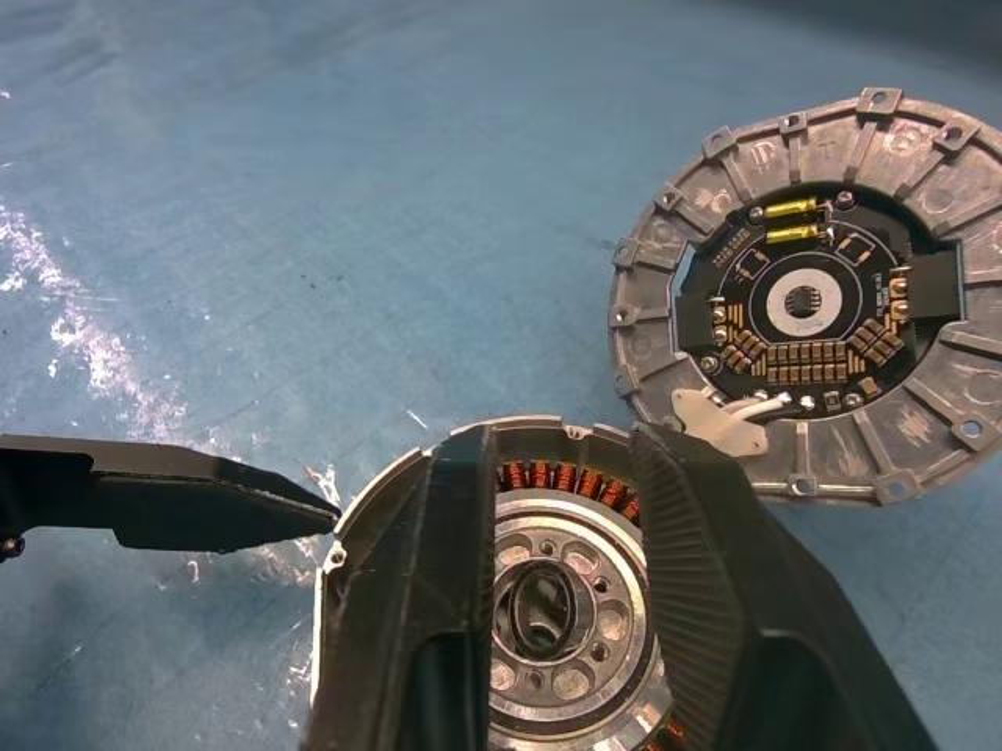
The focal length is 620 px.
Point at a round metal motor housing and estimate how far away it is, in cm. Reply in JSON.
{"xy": [893, 438], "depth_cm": 11.6}
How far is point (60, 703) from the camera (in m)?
0.144
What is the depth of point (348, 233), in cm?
25.8
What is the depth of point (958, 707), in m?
0.143
